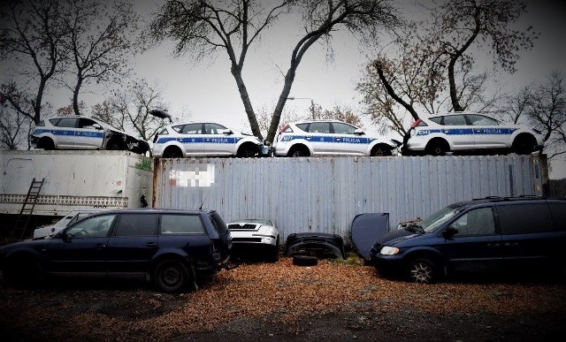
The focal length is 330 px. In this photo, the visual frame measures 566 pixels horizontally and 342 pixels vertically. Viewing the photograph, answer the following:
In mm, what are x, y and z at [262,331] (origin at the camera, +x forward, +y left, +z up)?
(4270, 270, -2091)

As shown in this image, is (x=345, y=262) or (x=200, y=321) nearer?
(x=200, y=321)

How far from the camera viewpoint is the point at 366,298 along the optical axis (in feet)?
18.8

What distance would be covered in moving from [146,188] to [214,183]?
3002mm

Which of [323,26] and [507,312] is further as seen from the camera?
[323,26]

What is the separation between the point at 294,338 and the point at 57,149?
1206 centimetres

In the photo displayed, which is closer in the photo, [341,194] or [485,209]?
[485,209]

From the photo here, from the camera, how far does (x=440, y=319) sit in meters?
4.65

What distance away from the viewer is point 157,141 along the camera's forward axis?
11.8 metres

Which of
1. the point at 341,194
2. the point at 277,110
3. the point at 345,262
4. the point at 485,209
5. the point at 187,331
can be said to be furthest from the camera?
the point at 277,110

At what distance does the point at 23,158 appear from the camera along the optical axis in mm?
11695

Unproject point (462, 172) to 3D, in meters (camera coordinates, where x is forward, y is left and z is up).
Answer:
(10.41, -5.67, -0.06)

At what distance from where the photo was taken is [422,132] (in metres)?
10.9

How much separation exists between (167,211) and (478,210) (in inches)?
250

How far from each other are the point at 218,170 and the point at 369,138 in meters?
5.25

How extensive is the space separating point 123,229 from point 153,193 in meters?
5.19

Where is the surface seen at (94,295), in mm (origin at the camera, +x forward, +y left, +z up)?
(5719, 3285, -2170)

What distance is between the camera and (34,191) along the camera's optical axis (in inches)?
443

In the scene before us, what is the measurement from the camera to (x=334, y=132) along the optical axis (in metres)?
11.3

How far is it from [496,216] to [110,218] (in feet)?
25.5

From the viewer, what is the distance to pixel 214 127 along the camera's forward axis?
1180 cm

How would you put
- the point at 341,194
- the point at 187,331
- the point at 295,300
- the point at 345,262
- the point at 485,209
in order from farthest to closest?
the point at 341,194 > the point at 345,262 > the point at 485,209 > the point at 295,300 > the point at 187,331

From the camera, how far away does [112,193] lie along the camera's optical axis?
35.8 ft
